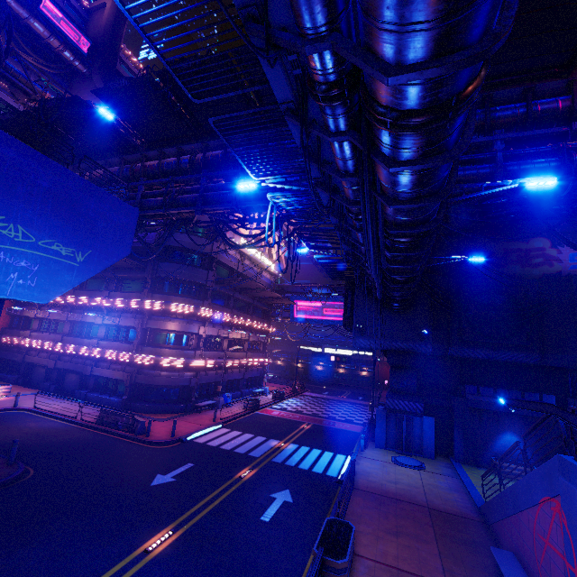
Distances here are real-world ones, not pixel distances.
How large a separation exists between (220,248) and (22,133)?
16.6 meters

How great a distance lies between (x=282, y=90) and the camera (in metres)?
6.36

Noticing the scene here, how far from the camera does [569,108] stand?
11.9 meters

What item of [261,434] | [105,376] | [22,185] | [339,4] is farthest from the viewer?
[105,376]

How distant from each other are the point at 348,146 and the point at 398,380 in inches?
811

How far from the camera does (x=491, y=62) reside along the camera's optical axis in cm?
1201

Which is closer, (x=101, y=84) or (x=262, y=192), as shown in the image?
(x=262, y=192)

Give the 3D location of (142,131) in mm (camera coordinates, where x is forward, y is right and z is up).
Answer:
(18297, -9234, 9978)

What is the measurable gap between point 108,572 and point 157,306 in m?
19.3

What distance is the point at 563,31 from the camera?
10.7m

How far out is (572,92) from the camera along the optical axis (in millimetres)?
11859

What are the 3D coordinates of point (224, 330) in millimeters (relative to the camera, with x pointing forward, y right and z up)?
(30031, -6710, -4364)

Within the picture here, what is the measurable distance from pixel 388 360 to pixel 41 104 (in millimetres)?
28084

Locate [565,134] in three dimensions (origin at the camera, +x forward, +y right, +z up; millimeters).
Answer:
(12219, 11741, 6510)

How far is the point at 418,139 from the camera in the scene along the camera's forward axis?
497cm

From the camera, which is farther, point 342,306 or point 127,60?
point 127,60

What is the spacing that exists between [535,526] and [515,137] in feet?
45.9

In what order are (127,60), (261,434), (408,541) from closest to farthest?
1. (408,541)
2. (261,434)
3. (127,60)

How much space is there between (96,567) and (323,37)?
13923 millimetres

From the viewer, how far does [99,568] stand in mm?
8359

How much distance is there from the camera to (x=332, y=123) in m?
6.00

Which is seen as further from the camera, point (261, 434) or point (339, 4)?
point (261, 434)

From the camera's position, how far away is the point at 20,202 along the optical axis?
451 inches
